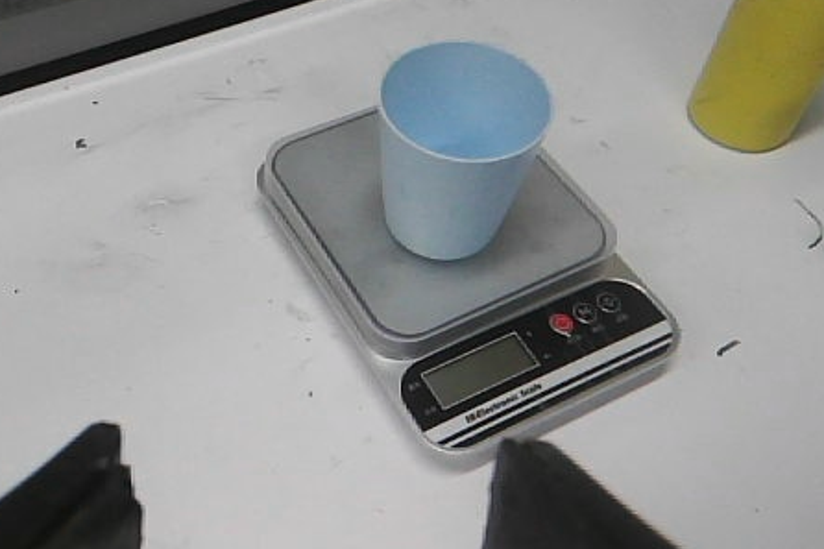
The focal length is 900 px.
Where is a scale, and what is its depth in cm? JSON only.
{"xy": [488, 346], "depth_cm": 43.2}
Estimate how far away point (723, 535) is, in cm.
40.2
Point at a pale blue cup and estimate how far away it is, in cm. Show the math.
Pixel: (464, 106)
Endpoints: (465, 43), (465, 256)
Span in pixels = 256 - 43 = 213 px
Real span ≈ 9.8 cm
Distance from the camera = focal length * real span / span in pixels = 900 * 9.8 / 213 = 41.4 cm
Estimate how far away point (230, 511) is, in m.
0.402
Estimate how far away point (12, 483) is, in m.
0.408
